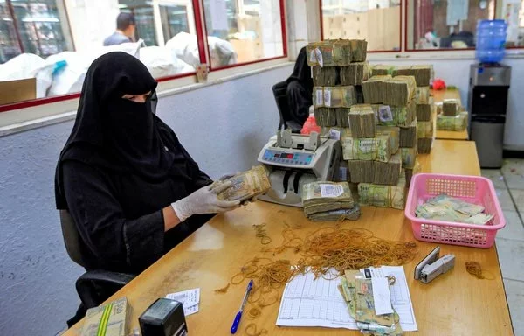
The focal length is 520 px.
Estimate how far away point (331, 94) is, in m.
1.738
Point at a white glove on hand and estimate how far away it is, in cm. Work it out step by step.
Position in the image: (203, 202)
Endpoints: (173, 209), (237, 200)
Apparent size = sqrt((237 - 173)^2 + (209 - 200)^2) = 65 px
Actual size: about 18.6 cm
Depth = focal length * actual size / apparent size = 520 * 18.6 / 65 = 148.8 cm
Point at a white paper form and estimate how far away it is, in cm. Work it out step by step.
Position in the image: (313, 304)
Endpoints: (282, 297), (355, 322)
Apparent size = sqrt((355 - 282)^2 + (322 - 297)^2) = 77 px
Actual size: about 17.7 cm
Depth = focal length * actual size / apparent size = 520 * 17.7 / 77 = 119.5 cm
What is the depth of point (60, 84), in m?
1.899
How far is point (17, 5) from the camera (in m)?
1.738
